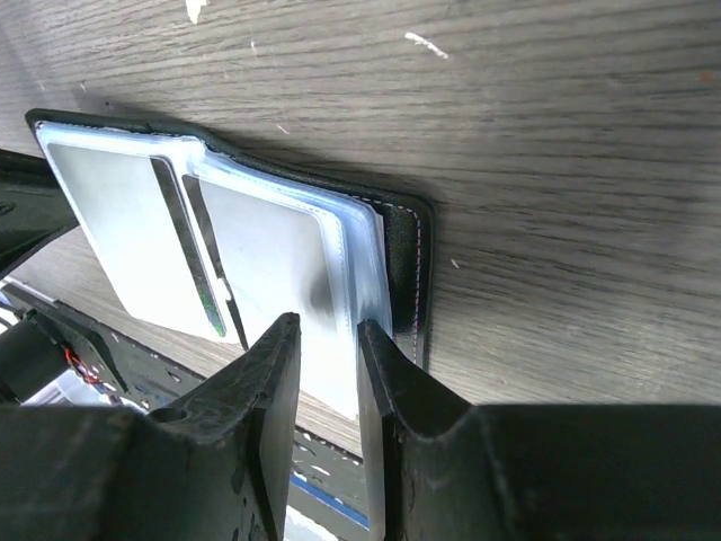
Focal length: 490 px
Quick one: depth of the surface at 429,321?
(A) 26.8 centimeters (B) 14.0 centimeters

B

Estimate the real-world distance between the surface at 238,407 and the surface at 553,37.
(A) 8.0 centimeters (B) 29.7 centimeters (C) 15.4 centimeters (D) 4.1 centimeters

A

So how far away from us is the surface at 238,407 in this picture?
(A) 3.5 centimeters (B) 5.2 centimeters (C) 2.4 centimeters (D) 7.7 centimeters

D

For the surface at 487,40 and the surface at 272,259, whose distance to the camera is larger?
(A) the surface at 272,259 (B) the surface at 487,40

A

